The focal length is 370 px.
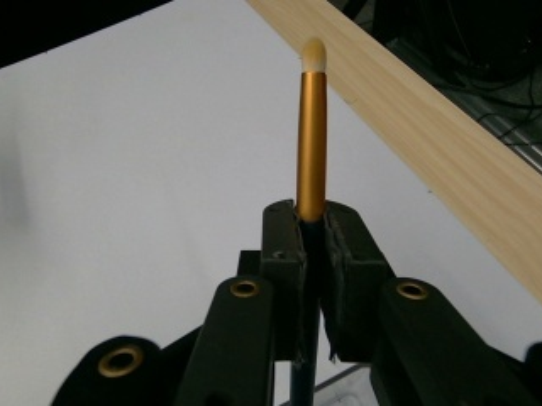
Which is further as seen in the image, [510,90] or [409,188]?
[510,90]

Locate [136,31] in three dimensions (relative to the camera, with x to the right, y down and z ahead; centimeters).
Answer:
(-17.2, -22.0, 46.8)

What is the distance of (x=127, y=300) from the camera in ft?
0.891

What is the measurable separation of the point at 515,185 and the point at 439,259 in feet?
0.379

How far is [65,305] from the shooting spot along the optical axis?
27.6cm

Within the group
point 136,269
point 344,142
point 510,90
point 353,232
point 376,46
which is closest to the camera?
point 353,232

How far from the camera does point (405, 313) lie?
6.3 centimetres

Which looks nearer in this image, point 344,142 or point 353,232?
point 353,232

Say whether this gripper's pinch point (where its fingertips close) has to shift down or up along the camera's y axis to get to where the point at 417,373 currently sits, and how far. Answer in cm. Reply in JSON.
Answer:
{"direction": "down", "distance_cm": 1.8}

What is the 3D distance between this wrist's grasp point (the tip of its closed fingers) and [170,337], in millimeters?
182

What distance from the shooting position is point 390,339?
6.4 cm

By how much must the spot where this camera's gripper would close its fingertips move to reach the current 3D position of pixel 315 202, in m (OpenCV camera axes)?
(0.003, -0.007, -0.018)

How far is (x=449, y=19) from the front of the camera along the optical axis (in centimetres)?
115.7

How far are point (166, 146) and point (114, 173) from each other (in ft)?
0.178

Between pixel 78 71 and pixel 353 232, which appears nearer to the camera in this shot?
pixel 353 232

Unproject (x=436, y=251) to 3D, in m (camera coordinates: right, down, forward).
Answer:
(0.119, 0.035, 0.264)

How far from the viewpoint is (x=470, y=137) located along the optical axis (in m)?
0.341

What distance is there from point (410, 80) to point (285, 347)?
0.378 meters

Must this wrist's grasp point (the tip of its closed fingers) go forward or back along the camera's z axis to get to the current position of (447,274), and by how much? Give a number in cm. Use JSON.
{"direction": "forward", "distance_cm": 14.1}

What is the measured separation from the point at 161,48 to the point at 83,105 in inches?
4.52

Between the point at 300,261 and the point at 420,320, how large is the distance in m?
0.026

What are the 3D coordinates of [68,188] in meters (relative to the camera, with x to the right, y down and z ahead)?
(-0.188, -0.013, 0.340)

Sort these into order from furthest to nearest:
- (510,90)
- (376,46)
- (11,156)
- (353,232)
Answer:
(510,90), (376,46), (11,156), (353,232)

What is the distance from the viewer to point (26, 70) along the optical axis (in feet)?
1.483

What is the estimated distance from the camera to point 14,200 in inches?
13.40

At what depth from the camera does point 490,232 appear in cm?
29.0

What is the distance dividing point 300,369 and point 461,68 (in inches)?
56.54
